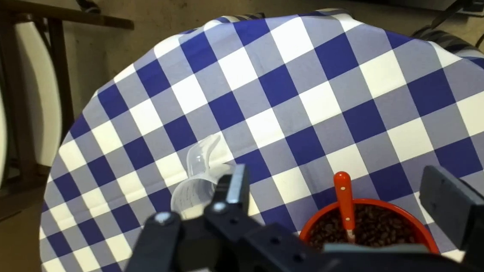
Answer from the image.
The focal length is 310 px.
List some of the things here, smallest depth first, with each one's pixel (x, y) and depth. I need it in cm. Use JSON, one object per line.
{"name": "orange spoon", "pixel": [342, 180], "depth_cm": 32.8}
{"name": "red bowl", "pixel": [422, 235], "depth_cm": 34.7}
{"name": "clear plastic measuring cup", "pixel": [190, 198], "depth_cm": 42.7}

